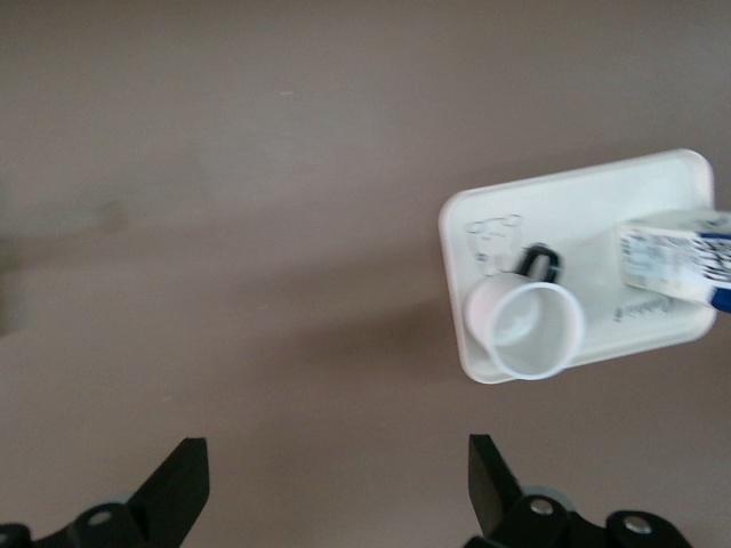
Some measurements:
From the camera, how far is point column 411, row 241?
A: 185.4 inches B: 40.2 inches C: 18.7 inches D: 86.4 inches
C
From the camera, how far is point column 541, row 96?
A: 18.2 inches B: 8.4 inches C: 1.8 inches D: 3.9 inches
A
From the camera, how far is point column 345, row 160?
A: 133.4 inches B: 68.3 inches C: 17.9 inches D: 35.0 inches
C
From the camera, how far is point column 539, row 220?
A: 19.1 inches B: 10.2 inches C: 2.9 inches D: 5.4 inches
A
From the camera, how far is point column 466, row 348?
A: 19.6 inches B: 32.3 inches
A
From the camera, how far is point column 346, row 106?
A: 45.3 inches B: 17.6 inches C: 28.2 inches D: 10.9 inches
B
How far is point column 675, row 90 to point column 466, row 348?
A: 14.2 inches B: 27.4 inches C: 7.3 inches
A
